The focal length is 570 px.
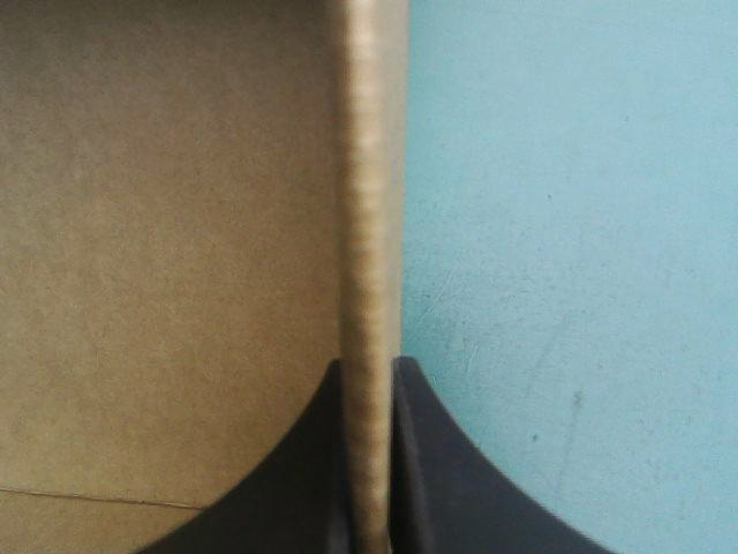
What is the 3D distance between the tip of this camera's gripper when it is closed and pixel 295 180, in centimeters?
6.3

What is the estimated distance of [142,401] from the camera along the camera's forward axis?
17.5 centimetres

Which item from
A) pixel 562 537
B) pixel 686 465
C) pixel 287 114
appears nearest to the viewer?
pixel 562 537

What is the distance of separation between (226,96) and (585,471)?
1.081 feet

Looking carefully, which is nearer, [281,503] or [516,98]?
[281,503]

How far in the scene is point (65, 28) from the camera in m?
0.15

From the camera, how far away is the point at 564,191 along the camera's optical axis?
0.42 meters

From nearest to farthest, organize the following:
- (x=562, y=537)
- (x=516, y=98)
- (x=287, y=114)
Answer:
(x=562, y=537), (x=287, y=114), (x=516, y=98)

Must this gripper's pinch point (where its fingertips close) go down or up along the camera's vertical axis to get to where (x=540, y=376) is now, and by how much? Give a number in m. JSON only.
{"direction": "down", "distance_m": 0.053}

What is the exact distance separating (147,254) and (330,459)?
0.10 meters

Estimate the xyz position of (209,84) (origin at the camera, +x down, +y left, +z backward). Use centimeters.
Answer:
(-4.3, 4.1, -14.9)

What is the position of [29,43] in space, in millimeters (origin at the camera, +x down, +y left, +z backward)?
(-55, 90, -153)

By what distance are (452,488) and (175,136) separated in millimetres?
118

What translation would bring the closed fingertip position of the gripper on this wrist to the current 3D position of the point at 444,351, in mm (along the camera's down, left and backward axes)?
(39, -53, -276)

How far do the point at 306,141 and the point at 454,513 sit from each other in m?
0.10

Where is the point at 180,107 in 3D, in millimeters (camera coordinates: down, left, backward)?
(-37, 49, -151)

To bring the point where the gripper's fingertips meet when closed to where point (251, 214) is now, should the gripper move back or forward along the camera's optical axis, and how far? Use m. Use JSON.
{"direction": "forward", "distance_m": 0.035}

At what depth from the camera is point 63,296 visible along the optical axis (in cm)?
16.8

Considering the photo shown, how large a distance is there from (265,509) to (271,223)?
9.8cm

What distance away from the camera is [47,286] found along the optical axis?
16.8cm

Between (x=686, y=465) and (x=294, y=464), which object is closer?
(x=294, y=464)

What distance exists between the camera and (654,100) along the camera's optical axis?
0.44 metres

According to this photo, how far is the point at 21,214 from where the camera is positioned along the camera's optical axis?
163 millimetres

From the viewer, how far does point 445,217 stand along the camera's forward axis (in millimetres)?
430

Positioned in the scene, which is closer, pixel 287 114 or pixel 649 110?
pixel 287 114

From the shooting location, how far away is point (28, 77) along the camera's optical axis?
154mm
